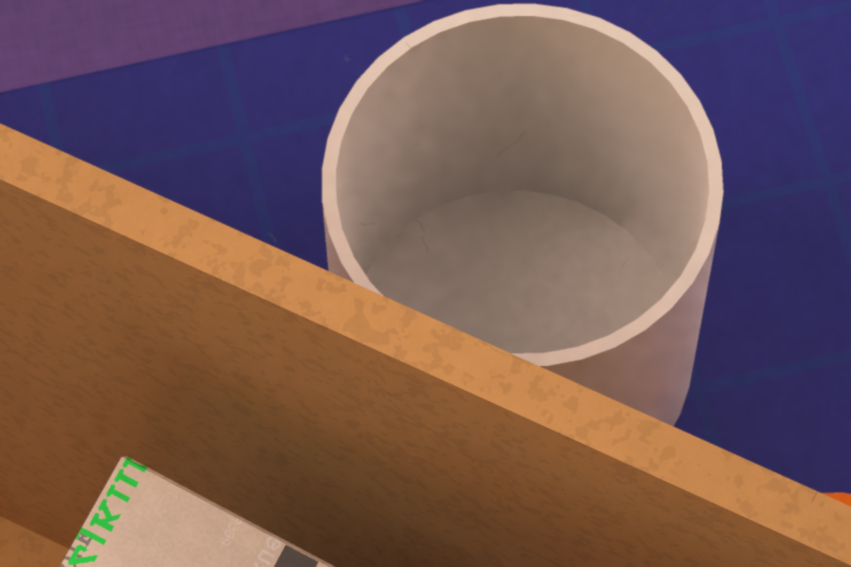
Which has the larger depth value, point <77, 60> or the mug at <534, 195>? Tell me briefly. -> Point <77, 60>, by depth.
Which has the larger depth value, point <21, 406> or point <159, 90>? Tell me briefly. -> Point <159, 90>, by depth.
Quick one: depth of point <193, 76>? Roughly is fine. Tell me briefly. -> Around 809 millimetres.
Straight-line distance, point <473, 140> to the mug at <534, 195>? Roughly is fine. Tell me briefly. -> That's roughly 34 millimetres.
Estimate the distance between the camera and point <473, 140>. Roughly is fine. Tell me briefly. -> 762 millimetres, roughly.
2000 millimetres — is point <464, 271> closer than that to the camera? -> yep
